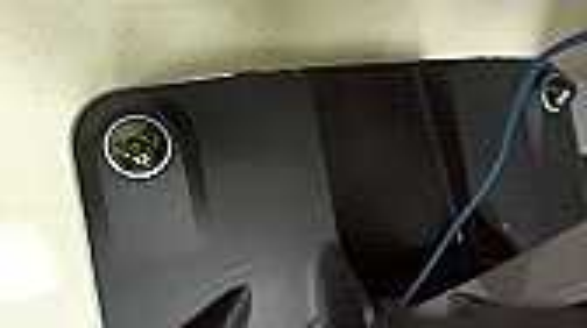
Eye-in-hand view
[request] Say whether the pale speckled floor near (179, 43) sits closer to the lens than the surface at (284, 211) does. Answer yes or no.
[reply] no
